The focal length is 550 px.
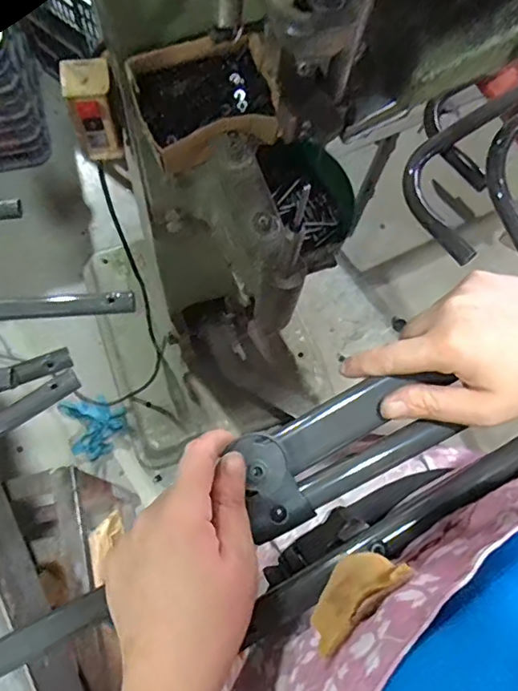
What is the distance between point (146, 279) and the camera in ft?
4.019

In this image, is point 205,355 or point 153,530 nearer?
point 153,530

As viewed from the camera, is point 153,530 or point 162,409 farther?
point 162,409

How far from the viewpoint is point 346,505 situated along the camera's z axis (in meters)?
0.389

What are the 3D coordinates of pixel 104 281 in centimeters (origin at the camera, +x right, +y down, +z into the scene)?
(-38.6, -15.9, 137.6)

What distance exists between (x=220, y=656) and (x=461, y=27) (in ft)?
0.972

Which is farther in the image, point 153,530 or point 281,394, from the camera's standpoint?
point 281,394

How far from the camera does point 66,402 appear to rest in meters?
1.342

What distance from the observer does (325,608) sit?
22.7 cm

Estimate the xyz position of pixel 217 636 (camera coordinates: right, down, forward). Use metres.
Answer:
(-0.019, 0.136, 0.258)

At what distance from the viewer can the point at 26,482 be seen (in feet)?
2.036

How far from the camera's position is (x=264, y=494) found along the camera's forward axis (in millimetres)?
317

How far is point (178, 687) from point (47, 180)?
5.313 ft

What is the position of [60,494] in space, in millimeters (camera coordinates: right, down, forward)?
(-223, 167, 620)

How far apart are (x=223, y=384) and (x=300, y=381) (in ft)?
0.608

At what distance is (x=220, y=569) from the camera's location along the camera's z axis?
26.7 centimetres

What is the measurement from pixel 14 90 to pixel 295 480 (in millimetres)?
1345

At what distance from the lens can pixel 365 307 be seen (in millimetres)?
1503

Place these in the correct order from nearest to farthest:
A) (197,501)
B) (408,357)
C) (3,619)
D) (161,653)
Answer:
(161,653) → (197,501) → (408,357) → (3,619)

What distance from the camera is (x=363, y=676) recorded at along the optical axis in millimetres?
180

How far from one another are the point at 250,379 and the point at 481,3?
43.76 inches

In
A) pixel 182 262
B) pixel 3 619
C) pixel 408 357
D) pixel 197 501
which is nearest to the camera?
pixel 197 501

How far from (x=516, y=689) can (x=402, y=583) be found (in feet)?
0.205
